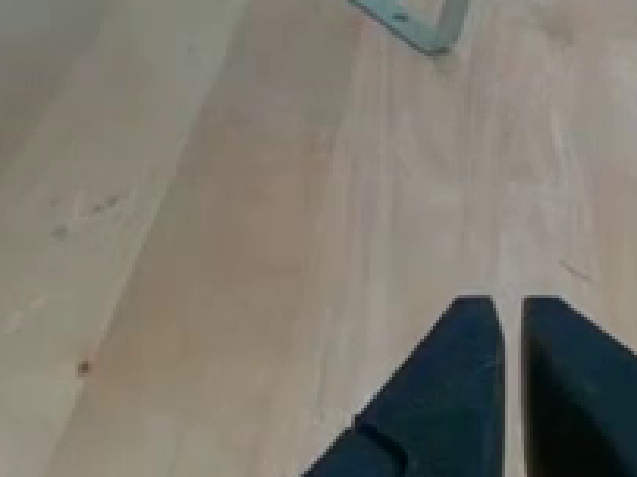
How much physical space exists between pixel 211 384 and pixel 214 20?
0.586ft

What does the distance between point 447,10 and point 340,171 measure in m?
0.094

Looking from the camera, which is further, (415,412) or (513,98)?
(513,98)

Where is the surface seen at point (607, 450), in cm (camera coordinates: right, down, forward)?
(2.1, 1.5, 7.3)

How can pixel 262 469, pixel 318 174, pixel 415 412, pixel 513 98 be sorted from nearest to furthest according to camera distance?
pixel 415 412, pixel 262 469, pixel 318 174, pixel 513 98

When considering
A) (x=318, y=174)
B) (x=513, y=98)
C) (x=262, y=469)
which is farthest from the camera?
(x=513, y=98)

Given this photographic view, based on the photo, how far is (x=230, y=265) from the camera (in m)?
0.296

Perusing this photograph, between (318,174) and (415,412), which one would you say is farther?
(318,174)

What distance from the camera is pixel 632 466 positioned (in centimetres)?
6.8

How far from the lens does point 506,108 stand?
0.386 meters

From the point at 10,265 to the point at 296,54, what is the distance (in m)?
0.150

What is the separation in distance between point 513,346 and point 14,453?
0.131m

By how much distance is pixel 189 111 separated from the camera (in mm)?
347

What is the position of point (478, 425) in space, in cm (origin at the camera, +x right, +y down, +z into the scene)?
(1.2, 1.4, 7.6)

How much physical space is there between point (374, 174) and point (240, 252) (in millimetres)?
62

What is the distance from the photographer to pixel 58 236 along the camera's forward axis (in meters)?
0.294

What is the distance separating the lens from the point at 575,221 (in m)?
0.340

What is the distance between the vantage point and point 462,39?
42.0cm

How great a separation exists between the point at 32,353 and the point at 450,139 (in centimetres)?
16.9

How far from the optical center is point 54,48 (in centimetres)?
36.2

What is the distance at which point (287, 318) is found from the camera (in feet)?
0.937

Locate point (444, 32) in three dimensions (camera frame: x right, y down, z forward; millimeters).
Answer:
(51, -82, 399)

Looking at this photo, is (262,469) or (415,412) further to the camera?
(262,469)
